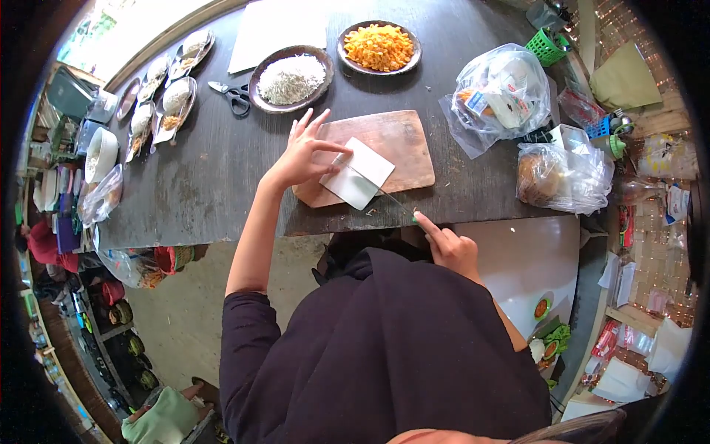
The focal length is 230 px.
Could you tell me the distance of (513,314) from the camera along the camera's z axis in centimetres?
53.1

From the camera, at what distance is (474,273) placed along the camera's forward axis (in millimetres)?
348

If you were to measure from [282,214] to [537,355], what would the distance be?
0.862m

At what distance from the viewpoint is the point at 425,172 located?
406 mm

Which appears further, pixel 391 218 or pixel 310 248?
pixel 310 248

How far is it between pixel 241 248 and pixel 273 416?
260 millimetres

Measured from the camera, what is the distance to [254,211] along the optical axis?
0.334m

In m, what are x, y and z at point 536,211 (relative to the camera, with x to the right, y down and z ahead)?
(0.420, -0.045, 0.412)

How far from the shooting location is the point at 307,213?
0.425 metres

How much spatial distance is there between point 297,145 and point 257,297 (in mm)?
256

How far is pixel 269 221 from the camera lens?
1.111 feet

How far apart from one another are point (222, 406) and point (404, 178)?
444mm

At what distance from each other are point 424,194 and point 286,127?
0.310 m

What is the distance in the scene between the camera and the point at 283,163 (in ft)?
1.097

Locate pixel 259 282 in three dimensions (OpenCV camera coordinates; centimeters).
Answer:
(-16.6, 8.6, 34.9)

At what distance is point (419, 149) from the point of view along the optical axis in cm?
40.1

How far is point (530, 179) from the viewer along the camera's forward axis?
1.212ft

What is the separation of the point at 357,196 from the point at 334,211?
0.175ft

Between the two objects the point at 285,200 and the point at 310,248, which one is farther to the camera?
the point at 310,248

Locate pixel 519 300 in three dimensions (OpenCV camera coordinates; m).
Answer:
(0.481, 0.208, 0.531)

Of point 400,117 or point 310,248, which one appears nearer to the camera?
point 400,117
